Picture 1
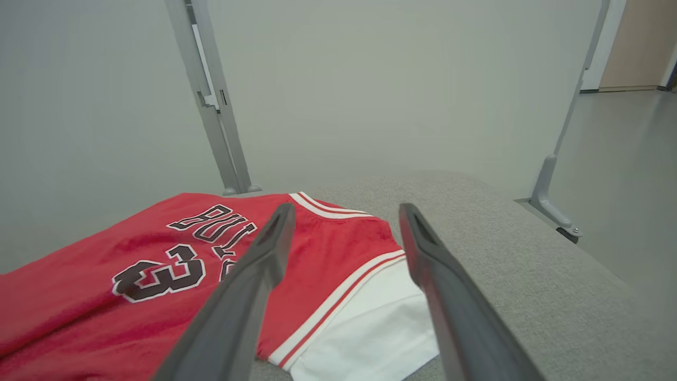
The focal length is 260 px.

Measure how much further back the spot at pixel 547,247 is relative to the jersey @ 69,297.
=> 48 millimeters
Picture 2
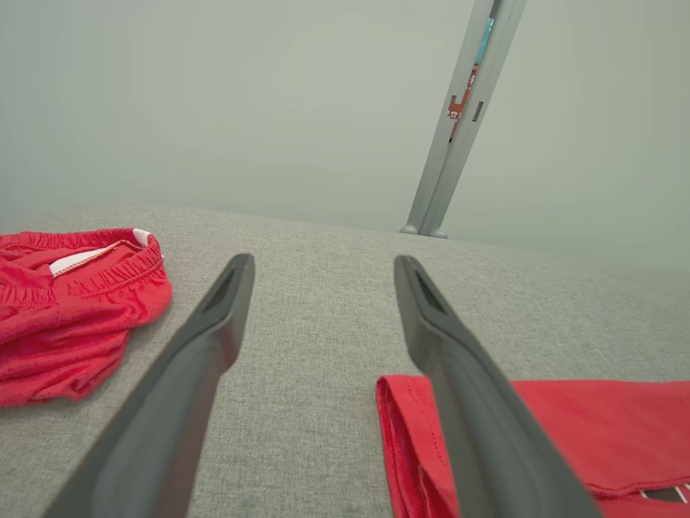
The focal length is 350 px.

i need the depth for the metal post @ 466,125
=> 654 millimeters
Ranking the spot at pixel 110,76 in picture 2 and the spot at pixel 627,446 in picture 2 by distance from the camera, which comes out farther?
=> the spot at pixel 110,76 in picture 2
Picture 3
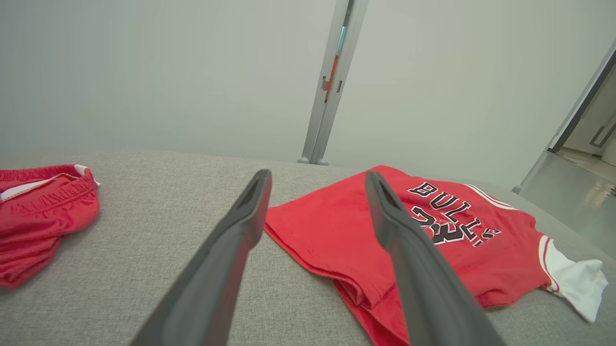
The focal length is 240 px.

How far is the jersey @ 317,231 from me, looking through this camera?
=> 282 millimeters
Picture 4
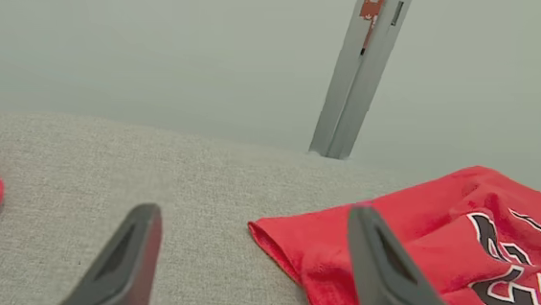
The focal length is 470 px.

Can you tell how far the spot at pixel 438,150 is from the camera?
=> 833 millimeters
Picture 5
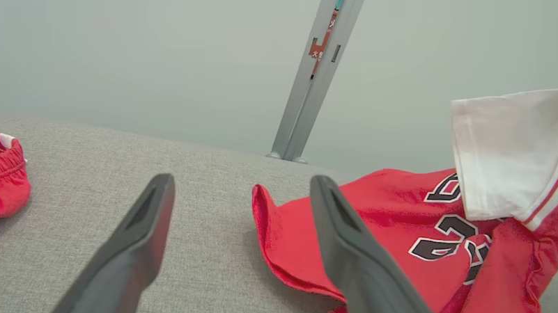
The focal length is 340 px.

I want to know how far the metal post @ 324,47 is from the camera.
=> 706 millimeters
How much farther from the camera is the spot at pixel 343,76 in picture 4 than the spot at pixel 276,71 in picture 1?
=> 140 millimeters
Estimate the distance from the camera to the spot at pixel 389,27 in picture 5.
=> 709 millimeters
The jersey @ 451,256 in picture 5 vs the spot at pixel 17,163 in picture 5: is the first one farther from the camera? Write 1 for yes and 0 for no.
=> 1
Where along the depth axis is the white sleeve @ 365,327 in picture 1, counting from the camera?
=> 214 millimeters
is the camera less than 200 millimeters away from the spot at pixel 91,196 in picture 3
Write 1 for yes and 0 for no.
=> 0
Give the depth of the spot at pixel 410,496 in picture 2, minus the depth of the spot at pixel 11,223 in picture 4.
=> -89 millimeters
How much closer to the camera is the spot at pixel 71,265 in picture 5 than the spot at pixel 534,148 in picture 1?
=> 610 millimeters
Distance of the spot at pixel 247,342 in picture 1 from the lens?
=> 64 millimeters
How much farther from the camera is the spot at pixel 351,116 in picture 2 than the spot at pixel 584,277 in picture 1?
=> 366 millimeters
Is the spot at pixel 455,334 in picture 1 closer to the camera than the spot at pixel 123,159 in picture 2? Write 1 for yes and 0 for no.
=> 1
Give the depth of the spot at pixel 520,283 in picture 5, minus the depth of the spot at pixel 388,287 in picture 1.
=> 55 millimeters
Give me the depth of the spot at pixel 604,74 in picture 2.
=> 623 millimeters
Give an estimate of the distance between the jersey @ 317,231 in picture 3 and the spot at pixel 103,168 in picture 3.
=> 304 millimeters
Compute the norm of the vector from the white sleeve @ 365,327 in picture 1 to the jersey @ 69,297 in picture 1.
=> 299 millimeters
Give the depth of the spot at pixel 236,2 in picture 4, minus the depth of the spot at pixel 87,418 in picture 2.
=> 510 millimeters
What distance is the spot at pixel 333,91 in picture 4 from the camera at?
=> 766 millimeters
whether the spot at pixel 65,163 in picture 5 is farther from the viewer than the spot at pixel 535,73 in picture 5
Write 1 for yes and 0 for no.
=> 0
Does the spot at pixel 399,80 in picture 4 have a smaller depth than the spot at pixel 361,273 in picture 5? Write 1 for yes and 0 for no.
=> 0
